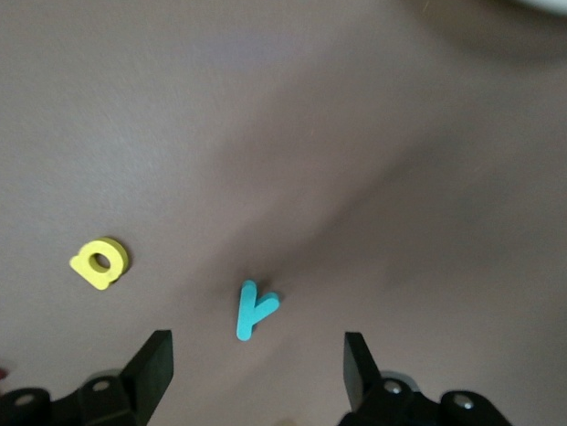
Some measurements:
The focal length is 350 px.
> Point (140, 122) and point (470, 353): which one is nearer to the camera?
point (140, 122)
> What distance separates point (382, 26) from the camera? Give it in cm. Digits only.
18.1
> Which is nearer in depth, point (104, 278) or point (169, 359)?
point (169, 359)
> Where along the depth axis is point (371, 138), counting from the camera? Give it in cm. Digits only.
19.3
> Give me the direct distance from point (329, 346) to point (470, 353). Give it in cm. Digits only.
9.3
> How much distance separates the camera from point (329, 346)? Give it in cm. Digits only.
21.9
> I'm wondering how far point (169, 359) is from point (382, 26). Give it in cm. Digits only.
19.0
